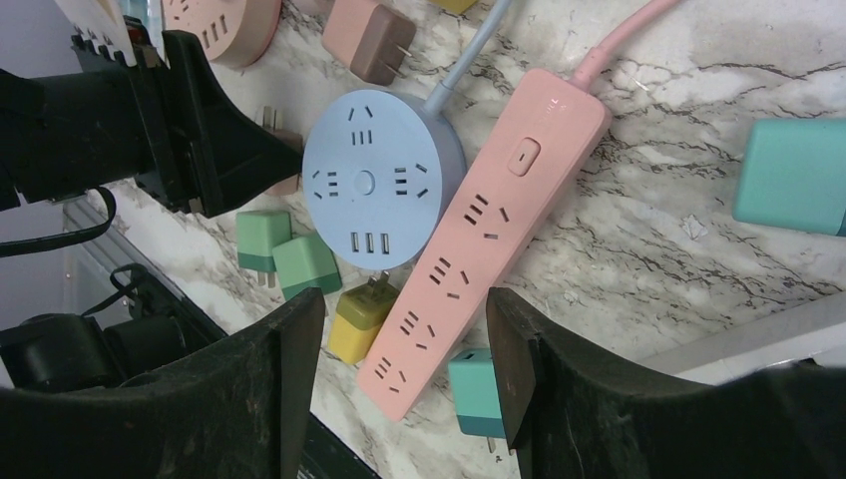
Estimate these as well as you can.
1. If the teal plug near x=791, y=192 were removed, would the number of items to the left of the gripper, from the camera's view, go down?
no
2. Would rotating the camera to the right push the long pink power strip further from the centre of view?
no
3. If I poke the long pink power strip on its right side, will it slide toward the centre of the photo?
yes
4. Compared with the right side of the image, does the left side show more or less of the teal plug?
less
